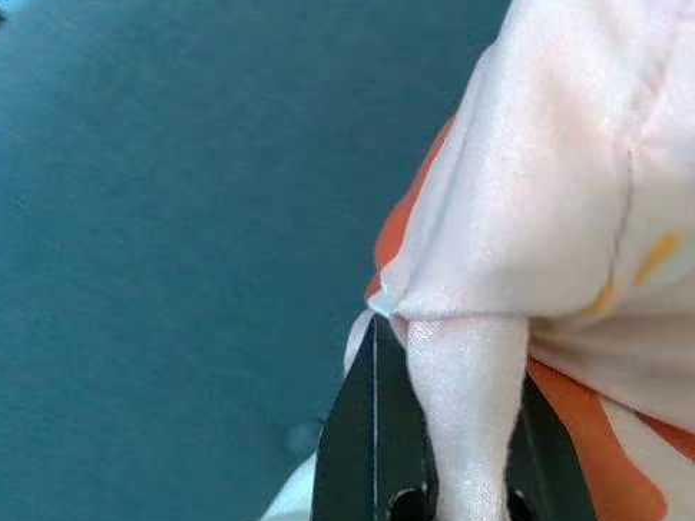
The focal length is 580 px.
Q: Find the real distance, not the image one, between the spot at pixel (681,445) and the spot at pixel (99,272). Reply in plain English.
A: About 22.7 cm, straight-line.
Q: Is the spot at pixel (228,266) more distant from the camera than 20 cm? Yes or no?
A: Yes.
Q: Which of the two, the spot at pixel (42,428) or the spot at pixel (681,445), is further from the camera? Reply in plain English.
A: The farther one is the spot at pixel (42,428).
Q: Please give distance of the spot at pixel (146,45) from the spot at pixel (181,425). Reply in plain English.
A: ~17.3 cm
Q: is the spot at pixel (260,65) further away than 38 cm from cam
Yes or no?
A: No.
